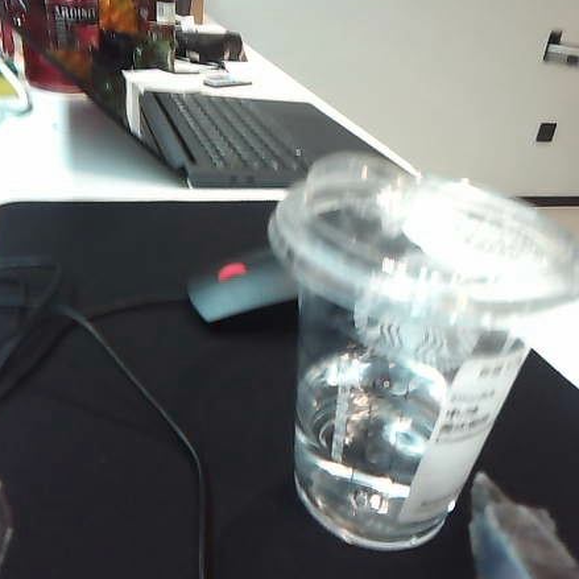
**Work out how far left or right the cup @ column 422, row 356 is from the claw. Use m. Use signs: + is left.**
-0.04

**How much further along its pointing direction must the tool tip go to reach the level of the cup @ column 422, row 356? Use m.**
0.06

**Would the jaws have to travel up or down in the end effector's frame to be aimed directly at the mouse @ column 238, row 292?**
down

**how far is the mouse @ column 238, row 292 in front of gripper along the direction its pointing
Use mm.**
201

